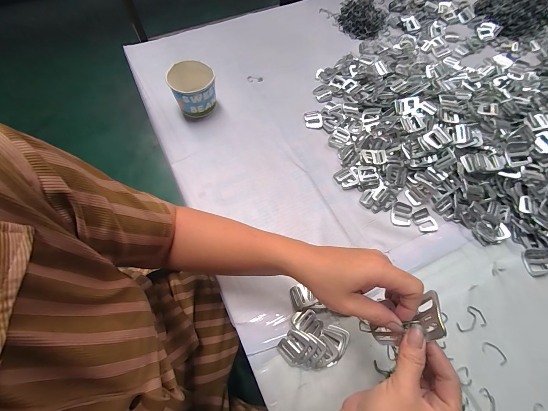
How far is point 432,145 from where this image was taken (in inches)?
18.80

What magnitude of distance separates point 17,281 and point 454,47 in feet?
3.08

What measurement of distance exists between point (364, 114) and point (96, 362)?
0.58 m

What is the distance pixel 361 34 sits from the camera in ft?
2.23

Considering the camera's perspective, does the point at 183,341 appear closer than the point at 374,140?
Yes

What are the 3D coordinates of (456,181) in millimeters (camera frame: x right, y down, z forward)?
(335, -44, 472)

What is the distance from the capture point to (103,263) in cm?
22.7

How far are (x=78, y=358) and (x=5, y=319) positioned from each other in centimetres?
6.9

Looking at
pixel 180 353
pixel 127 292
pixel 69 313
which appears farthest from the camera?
pixel 180 353

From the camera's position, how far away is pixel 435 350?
0.23 metres

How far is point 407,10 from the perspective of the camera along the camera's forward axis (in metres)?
0.73

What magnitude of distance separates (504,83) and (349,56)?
339 mm

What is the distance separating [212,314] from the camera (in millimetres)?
491

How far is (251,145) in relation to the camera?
0.53m

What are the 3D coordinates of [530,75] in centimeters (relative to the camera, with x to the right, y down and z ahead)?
(60.6, -30.7, 60.7)

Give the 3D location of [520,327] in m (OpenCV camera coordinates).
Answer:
(0.383, 0.189, 0.399)

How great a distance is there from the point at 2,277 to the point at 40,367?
7.4 cm

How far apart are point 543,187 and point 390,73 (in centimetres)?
36.7

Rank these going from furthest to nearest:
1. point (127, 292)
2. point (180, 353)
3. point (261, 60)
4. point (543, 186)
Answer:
point (261, 60) > point (543, 186) > point (180, 353) > point (127, 292)

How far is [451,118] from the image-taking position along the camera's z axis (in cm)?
49.0

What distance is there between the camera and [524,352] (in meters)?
0.39

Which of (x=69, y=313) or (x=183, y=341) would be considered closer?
(x=69, y=313)
